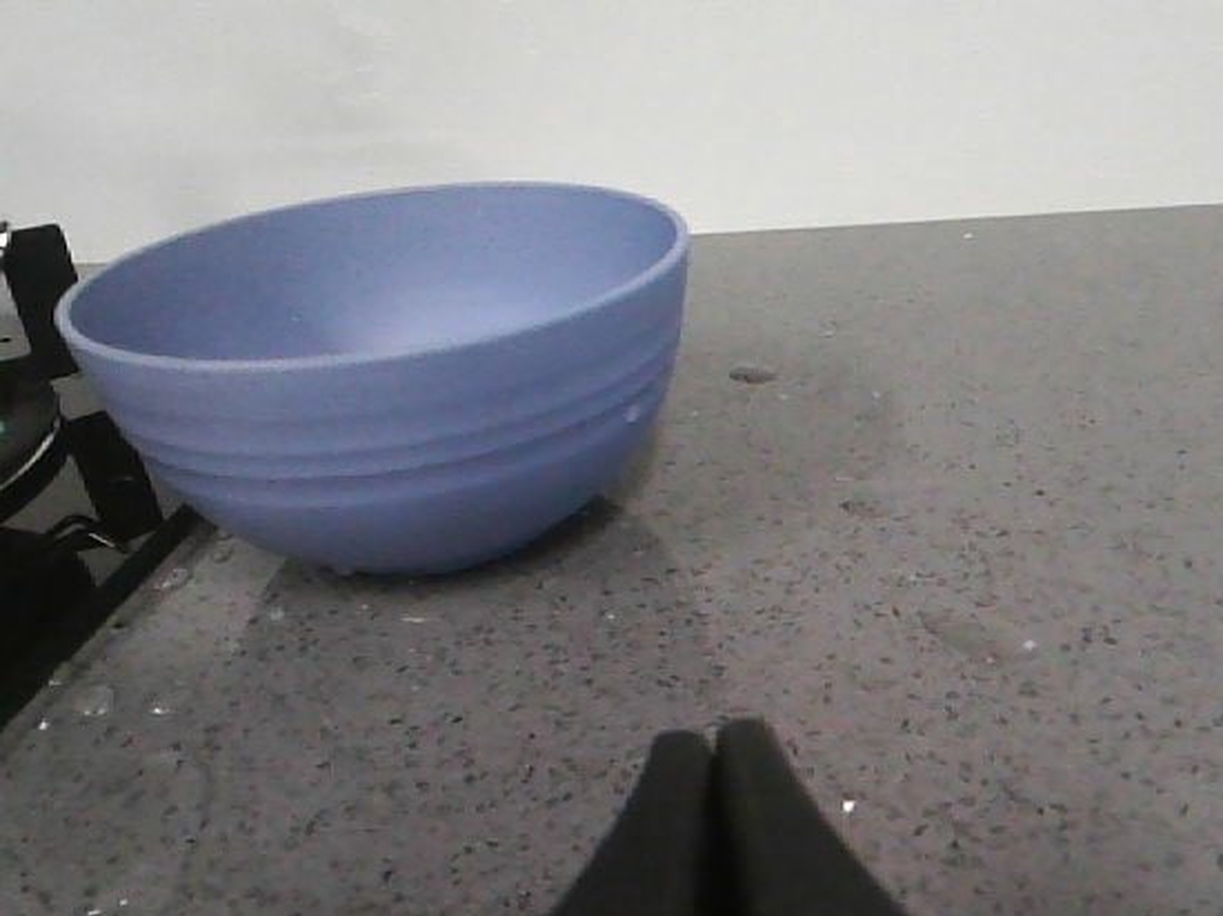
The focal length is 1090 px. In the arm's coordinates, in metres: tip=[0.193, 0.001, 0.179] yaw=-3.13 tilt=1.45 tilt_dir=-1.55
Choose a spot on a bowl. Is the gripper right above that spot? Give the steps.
Bowl: at (396, 379)
Going straight down, the gripper lands: below the picture
Offset right in the picture ≈ -0.059 m
Offset up in the picture ≈ 0.109 m
Picture right, in the arm's axes = (cos(yaw), sin(yaw)) = (cos(-3.13), sin(-3.13)) = (-1.000, -0.012)
Picture up, in the arm's axes = (-sin(yaw), cos(yaw)) = (0.012, -1.000)
Move = offset right × picture right + offset up × picture up = -0.059 × (-1.000, -0.012) + 0.109 × (0.012, -1.000) = (0.060, -0.108) m
Goal = tip + move = (0.193, 0.001) + (0.060, -0.108) = (0.253, -0.107) m
Length of the move = √(0.060² + (-0.108)²) = 0.124 m
Lined up (within 0.02 m)? 0.124 ≥ 0.02, so no
